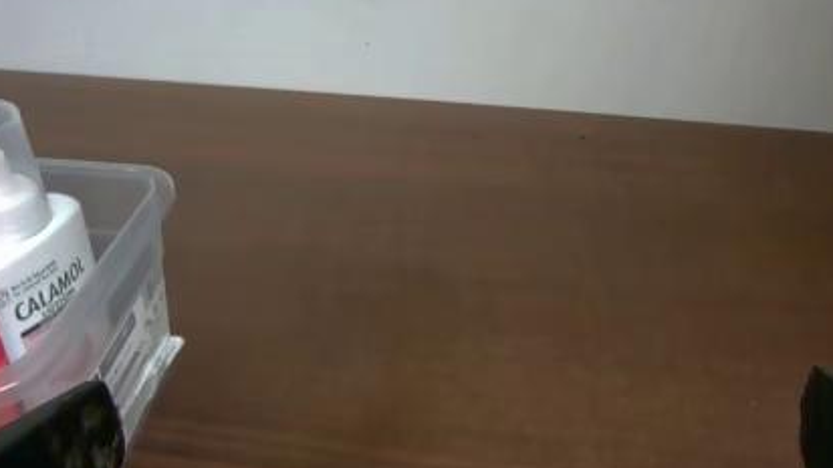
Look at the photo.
Lateral offset, tool tip to the white bottle? Give it in mm. Return JSON. Positive means left.
Answer: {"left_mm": 147}
Would moving the gripper 200 millimeters in its pointing direction leave it still before the container at (57, 362)? Return JSON.
Answer: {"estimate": false}
From the tips of the fingers, how far forward along the approach axis is the white bottle? Give it in mm. Return JSON.
Answer: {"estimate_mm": 129}
How far is the container at (57, 362) laterally from where the fingertips are? Give it in mm. Return JSON. Count left as positive.
Answer: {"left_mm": 118}
